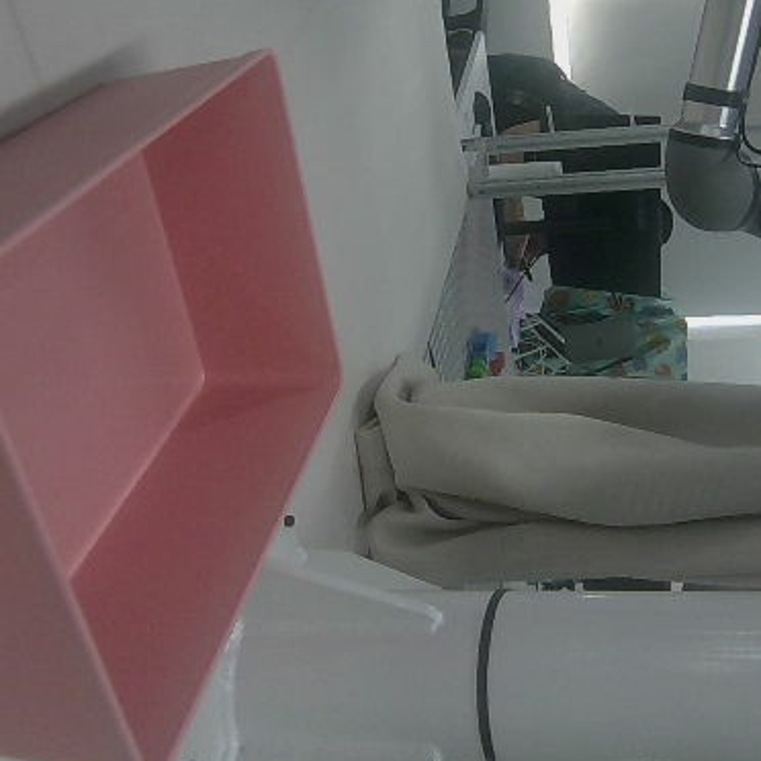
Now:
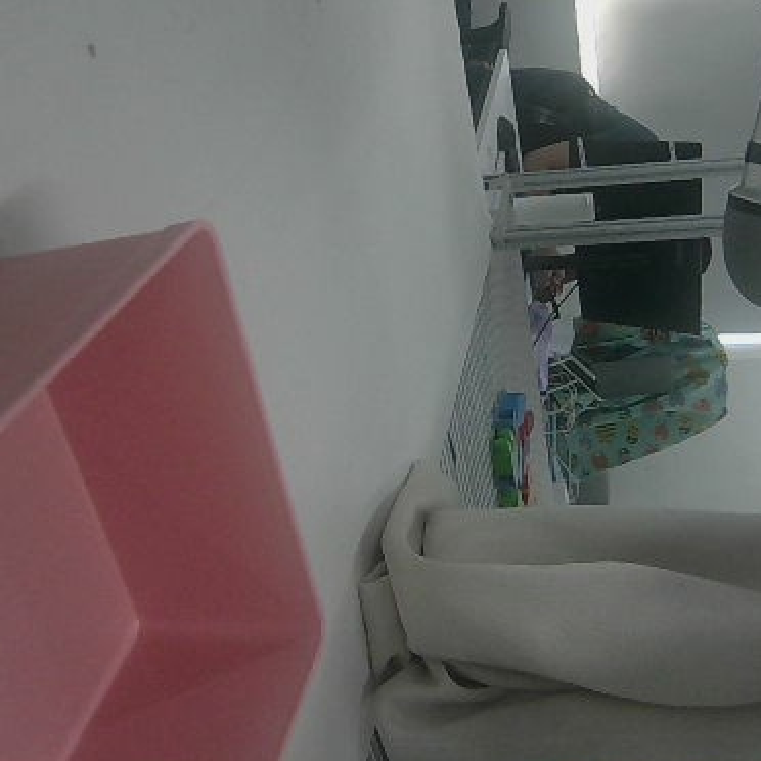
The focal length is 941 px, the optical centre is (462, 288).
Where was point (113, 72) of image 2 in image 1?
out of view
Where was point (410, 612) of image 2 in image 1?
[397, 452]
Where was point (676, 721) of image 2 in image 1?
[614, 538]
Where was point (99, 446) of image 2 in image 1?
[184, 229]
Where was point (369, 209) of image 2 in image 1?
[364, 130]
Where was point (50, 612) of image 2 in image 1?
[151, 340]
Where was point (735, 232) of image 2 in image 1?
[674, 159]
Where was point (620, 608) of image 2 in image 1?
[570, 446]
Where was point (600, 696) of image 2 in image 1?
[553, 522]
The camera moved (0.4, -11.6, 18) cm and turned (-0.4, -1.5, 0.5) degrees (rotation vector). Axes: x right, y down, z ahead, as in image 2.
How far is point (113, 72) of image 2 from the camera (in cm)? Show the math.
In image 1: out of view, so can't triangulate
Depth ~ 50.1 cm
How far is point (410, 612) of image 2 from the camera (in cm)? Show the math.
In image 1: (397, 452)
Lens distortion: small
With the camera's turn undone = (397, 452) rotated by (0.4, 1.5, -0.5) degrees = (423, 445)
Shift in y = 445 - 612 = -167 px
Pixels from centre = 445 - 288 = 157 px
Depth = (focal length * move down - pixels from centre * move ahead) / shift = (941 * (-11.6) - 157 * 18) / (-167) = (-10915.6 - 2826) / (-167) = -13741.6 / (-167) = 82.3 cm
